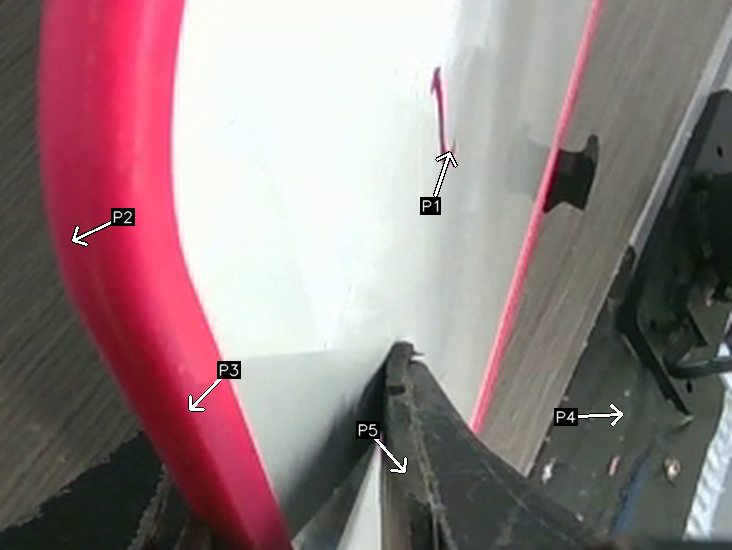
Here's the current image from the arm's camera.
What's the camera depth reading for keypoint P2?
Roughly 6.1 cm.
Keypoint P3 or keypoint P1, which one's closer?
Keypoint P3.
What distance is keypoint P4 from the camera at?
Roughly 44.4 cm.
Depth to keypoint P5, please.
Roughly 10.0 cm.
